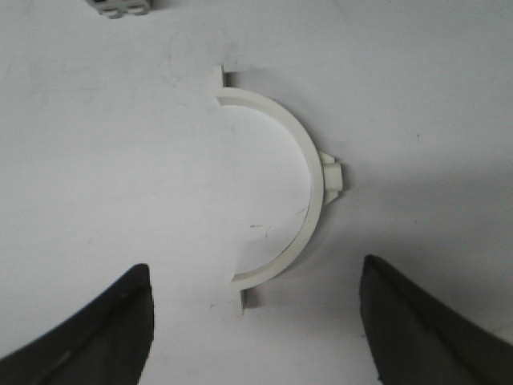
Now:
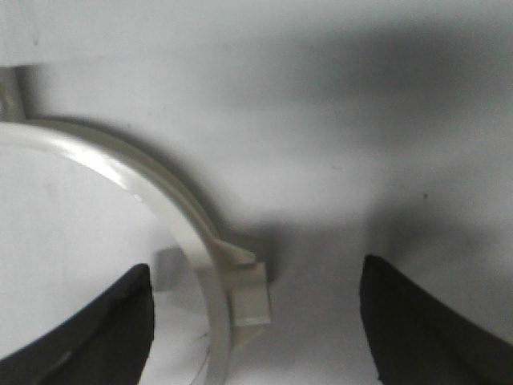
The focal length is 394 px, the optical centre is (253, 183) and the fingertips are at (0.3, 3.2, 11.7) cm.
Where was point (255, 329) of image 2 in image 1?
[334, 192]
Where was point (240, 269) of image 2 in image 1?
[328, 163]
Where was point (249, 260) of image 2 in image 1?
[331, 161]
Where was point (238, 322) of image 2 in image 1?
[327, 185]
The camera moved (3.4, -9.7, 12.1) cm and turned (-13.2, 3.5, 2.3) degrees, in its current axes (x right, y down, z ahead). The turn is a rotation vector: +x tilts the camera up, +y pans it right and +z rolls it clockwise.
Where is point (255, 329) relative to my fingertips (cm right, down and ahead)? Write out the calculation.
In image 1: (334, 192)
Lens distortion: small
With the camera's turn undone = (334, 192) rotated by (13.2, -3.5, -2.3) degrees = (309, 98)
Parallax in y = 98 - 329 = -231 px
Pixels from centre = 98 - 183 = -85 px
Depth = (focal length · move down - pixels from centre · move ahead) / parallax = (394 · (-9.7) - (-85) · 12.1) / (-231) = (-3821.8 - (-1028.5)) / (-231) = -2793.3 / (-231) = 12.1 cm
Right of the camera = (x - centre x) · depth / focal length = (255 - 253) · 12.1 / 394 = 0.1 cm
Down from the camera = (y - centre y) · depth / focal length = (329 - 183) · 12.1 / 394 = 4.5 cm
Offset = (right, down, depth) - fingertips = (0.1, 4.5, 12.1) - (0.3, 3.2, 11.7) = (-0.2, 1.3, 0.4) cm
Would closing now pinch that exact spot? maybe
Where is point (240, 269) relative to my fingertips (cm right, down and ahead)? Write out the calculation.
In image 1: (328, 163)
Lens distortion: small
With the camera's turn undone = (328, 163) rotated by (13.2, -3.5, -2.3) degrees = (303, 67)
Parallax in y = 67 - 269 = -202 px
Pixels from centre = 67 - 183 = -116 px
Depth = (focal length · move down - pixels from centre · move ahead) / parallax = (394 · (-9.7) - (-116) · 12.1) / (-202) = (-3821.8 - (-1403.6)) / (-202) = -2418.2 / (-202) = 12.0 cm
Right of the camera = (x - centre x) · depth / focal length = (240 - 253) · 12.0 / 394 = -0.4 cm
Down from the camera = (y - centre y) · depth / focal length = (269 - 183) · 12.0 / 394 = 2.6 cm
Offset = (right, down, depth) - fingertips = (-0.4, 2.6, 12.0) - (0.3, 3.2, 11.7) = (-0.7, -0.6, 0.3) cm
Would closing now pinch that exact spot? maybe
